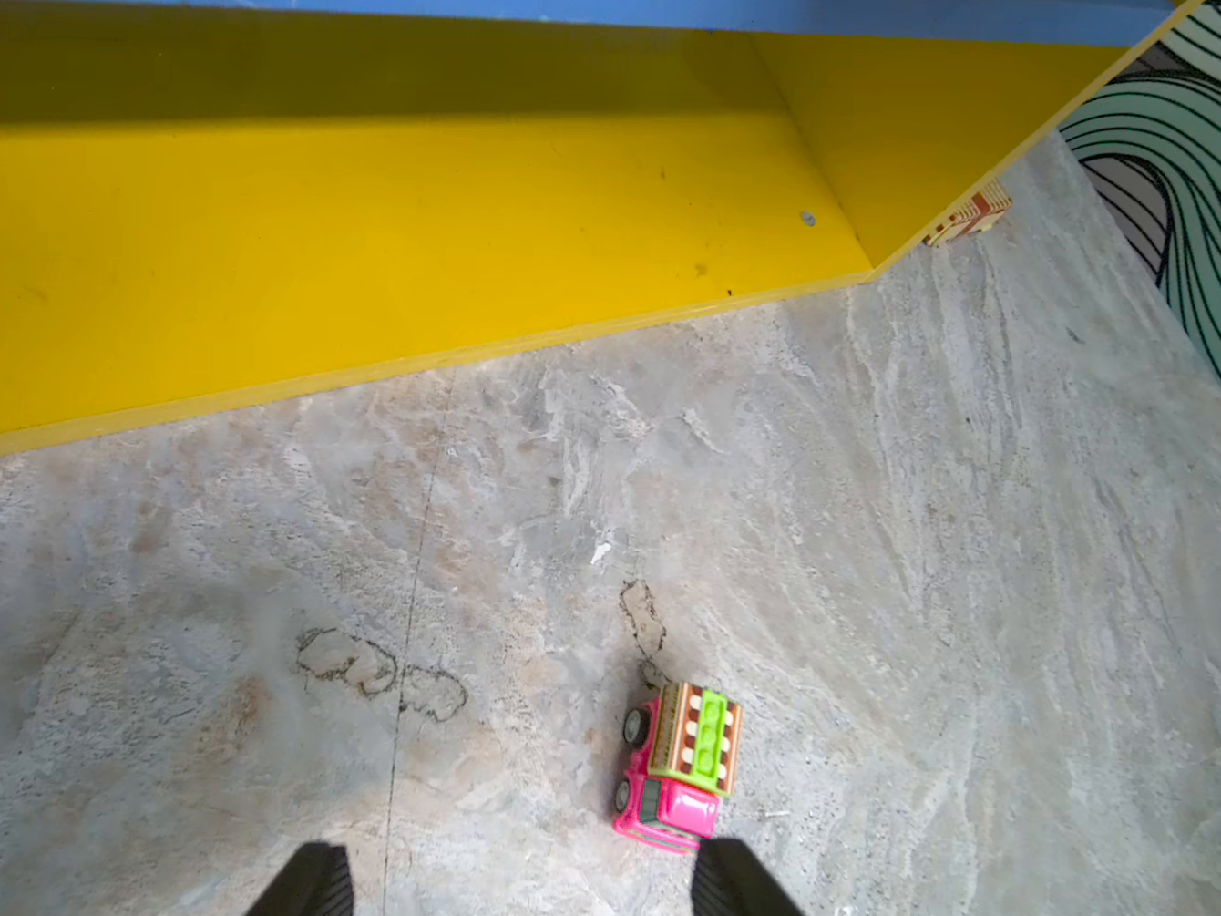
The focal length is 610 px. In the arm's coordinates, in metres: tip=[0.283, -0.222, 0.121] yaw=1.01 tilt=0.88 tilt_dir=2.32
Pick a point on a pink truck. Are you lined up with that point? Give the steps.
Pink truck: at (678, 770)
Spot straight below the gripper: (417, 825)
Gap right in the picture ≈ 0.077 m
Gap up in the picture ≈ 0.014 m
Picture right, in the arm's axes = (cos(yaw), sin(yaw)) = (cos(1.01), sin(1.01)) = (0.532, 0.847)
Picture up, in the arm's axes = (-sin(yaw), cos(yaw)) = (-0.847, 0.532)
Move = gap right · picture right + gap up · picture up = 0.077 · (0.532, 0.847) + 0.014 · (-0.847, 0.532) = (0.029, 0.073) m
Goal = tip + move = (0.283, -0.222) + (0.029, 0.073) = (0.312, -0.149) m
Distance to move = √(0.029² + 0.073²) = 0.079 m
Lined up (within 0.02 m)? 0.079 ≥ 0.02, so no
